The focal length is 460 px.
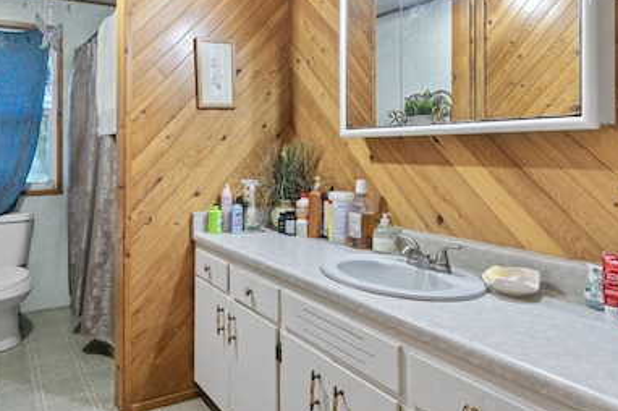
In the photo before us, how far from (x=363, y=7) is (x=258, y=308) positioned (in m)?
1.37

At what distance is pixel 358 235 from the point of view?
201 centimetres

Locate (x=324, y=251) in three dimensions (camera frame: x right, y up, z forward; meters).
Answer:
(0.05, -0.18, 1.93)

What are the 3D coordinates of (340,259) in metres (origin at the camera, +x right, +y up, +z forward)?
(0.11, -0.19, 1.76)

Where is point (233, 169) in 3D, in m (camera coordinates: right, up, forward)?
(-0.41, 0.20, 2.40)

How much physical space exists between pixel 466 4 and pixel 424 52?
23 cm

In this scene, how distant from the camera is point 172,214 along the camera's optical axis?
88.1 inches

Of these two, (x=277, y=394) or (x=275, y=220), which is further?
(x=275, y=220)

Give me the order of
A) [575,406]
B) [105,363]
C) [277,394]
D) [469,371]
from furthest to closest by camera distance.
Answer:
[105,363]
[277,394]
[469,371]
[575,406]

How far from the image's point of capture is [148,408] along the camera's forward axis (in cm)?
227

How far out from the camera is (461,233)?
1773mm

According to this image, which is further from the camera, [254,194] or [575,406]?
[254,194]

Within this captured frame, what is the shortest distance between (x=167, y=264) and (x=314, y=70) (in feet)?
4.11

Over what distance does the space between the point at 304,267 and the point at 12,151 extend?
261 centimetres

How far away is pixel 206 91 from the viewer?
224 centimetres

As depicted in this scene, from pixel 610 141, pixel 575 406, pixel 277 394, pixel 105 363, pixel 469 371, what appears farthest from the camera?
pixel 105 363

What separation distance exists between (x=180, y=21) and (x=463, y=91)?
54.4 inches

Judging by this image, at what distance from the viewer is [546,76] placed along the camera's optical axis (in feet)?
4.73

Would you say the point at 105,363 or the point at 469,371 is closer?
the point at 469,371

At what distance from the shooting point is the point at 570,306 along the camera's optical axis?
1.37 metres

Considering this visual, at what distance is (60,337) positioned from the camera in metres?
2.98

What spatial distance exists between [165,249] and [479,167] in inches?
57.8

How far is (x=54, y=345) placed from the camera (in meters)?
2.86
